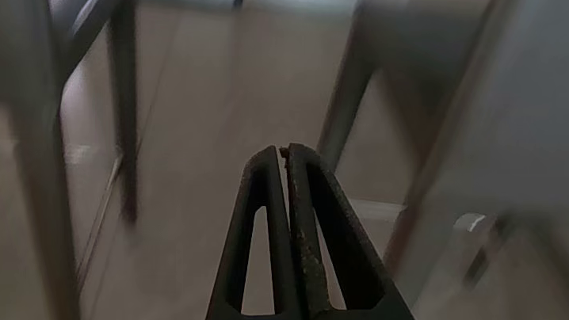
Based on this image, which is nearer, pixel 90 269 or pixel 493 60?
pixel 493 60

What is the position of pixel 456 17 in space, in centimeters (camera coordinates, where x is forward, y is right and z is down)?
(73.5, 23.9, -19.9)

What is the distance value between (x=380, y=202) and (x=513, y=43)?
0.985m

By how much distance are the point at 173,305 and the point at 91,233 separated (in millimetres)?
258

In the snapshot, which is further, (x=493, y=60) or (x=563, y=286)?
(x=563, y=286)

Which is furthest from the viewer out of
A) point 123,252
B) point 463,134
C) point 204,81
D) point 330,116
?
point 204,81

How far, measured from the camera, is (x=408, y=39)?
2.132ft

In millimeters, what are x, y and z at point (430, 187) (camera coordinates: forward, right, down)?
(451, 126, 24)

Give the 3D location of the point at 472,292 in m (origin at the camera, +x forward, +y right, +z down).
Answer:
(1.134, 0.409, 0.292)

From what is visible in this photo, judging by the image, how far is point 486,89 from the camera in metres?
0.389

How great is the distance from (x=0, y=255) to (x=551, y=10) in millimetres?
1011

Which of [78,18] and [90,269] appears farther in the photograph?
[90,269]

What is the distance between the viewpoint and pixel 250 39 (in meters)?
1.989

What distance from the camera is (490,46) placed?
37.5 cm

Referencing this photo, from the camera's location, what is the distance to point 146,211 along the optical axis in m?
1.149

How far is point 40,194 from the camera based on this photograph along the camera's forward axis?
51.6 cm

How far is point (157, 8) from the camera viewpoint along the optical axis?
2090 millimetres

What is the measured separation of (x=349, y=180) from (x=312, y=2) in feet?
3.944

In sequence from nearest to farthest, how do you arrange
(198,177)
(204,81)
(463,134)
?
(463,134), (198,177), (204,81)

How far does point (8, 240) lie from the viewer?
1005 mm

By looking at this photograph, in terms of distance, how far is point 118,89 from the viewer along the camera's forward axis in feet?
2.884

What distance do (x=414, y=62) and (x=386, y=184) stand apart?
0.824 meters

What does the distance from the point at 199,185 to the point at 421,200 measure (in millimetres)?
859
